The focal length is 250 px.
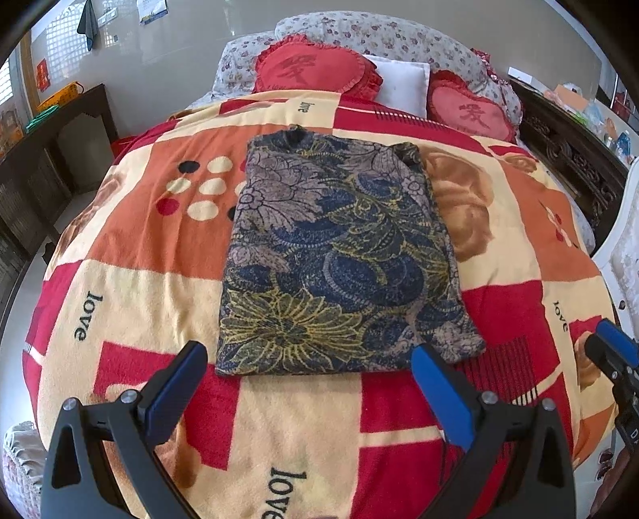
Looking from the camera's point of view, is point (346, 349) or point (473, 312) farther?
point (473, 312)

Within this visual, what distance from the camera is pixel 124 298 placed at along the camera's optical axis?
18.7cm

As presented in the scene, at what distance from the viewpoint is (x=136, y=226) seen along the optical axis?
0.757ft

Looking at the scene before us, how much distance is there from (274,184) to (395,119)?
1.004ft

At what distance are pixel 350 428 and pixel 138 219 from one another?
0.31 meters

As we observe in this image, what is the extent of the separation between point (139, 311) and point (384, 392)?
22.9 centimetres

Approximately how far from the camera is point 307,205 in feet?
0.78

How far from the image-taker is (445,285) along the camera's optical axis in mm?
202

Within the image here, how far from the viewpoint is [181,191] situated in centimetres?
27.0

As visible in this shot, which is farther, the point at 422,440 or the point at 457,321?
the point at 457,321

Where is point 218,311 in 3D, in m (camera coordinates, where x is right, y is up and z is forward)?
(-0.088, -0.045, 0.199)

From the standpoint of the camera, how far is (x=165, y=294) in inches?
7.82

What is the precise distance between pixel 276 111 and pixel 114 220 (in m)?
0.30

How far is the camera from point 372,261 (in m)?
0.20

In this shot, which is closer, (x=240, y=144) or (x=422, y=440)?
(x=422, y=440)

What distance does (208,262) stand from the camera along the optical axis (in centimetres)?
22.8

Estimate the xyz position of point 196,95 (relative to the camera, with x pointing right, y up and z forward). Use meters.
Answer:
(-0.659, 0.922, 1.012)

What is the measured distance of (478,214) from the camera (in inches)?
10.77

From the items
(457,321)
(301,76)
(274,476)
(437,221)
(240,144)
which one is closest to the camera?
(274,476)

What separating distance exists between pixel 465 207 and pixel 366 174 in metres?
0.14

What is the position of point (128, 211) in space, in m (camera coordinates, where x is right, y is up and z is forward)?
(-0.241, 0.065, 0.241)

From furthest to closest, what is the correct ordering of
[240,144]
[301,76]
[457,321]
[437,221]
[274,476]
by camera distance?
[301,76] > [240,144] > [437,221] > [457,321] > [274,476]

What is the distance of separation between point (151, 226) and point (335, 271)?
0.694ft
